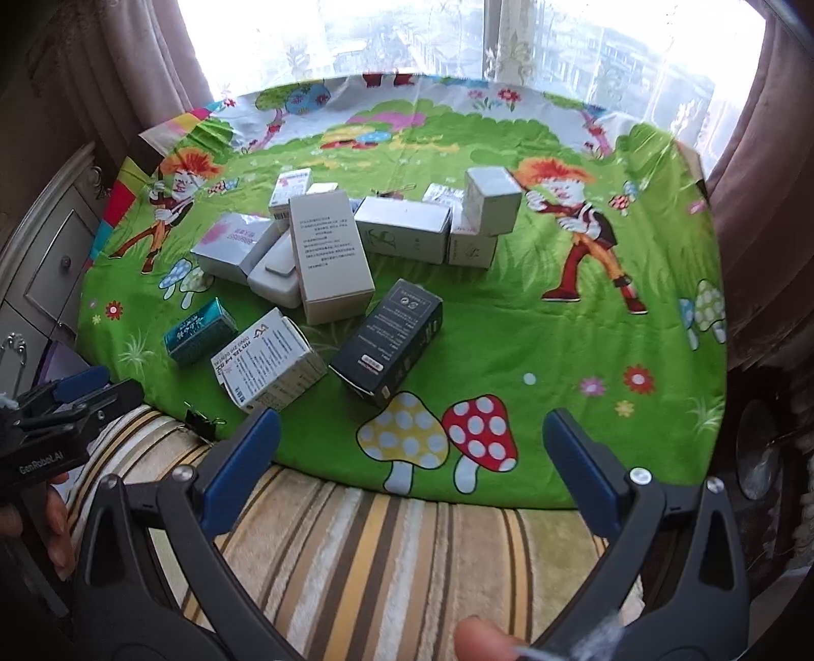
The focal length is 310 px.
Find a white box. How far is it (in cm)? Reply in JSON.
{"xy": [337, 288], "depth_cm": 21.2}
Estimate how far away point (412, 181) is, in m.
0.359
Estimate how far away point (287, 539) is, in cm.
14.0
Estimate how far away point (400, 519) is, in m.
0.167
